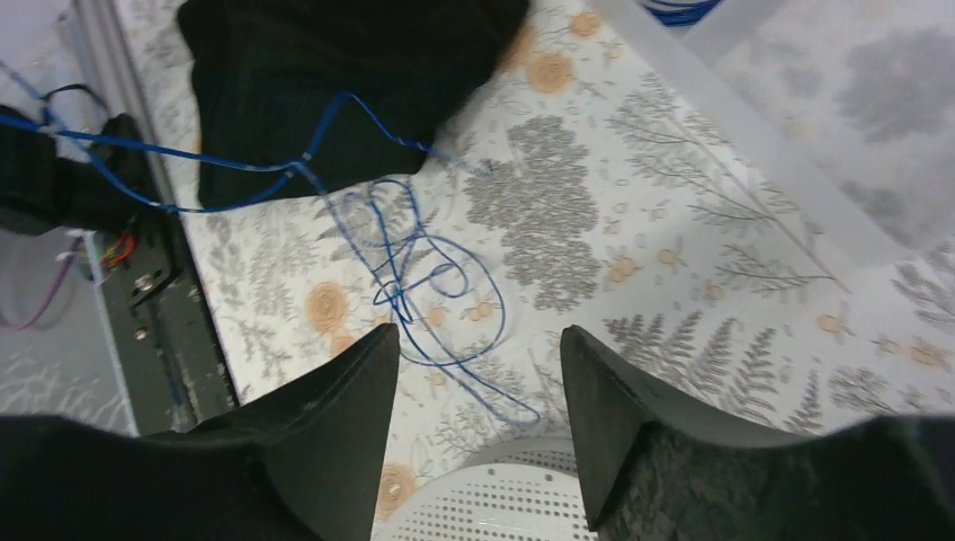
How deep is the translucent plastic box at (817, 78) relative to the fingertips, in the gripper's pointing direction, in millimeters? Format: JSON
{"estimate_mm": 174}
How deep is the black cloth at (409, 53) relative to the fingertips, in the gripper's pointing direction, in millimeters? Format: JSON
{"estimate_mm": 262}
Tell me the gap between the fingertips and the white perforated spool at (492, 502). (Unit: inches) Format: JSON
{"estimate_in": 5.4}
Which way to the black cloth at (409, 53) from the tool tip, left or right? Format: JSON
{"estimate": "left"}
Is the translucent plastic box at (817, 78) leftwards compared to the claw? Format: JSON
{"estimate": false}
